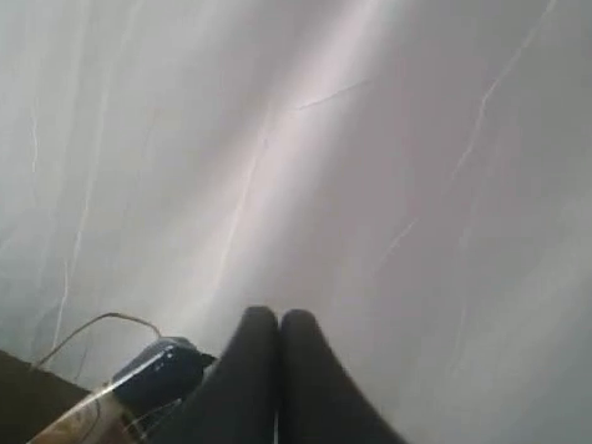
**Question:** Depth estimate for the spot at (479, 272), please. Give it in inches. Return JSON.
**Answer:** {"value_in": 23.8}

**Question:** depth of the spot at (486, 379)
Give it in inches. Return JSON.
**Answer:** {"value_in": 24.3}

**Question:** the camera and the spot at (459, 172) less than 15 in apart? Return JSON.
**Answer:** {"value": false}

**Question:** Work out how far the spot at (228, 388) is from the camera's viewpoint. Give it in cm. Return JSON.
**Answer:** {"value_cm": 8.6}

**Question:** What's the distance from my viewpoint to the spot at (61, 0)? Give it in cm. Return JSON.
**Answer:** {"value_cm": 71.8}

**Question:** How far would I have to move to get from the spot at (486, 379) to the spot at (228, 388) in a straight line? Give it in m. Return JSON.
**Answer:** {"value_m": 0.581}

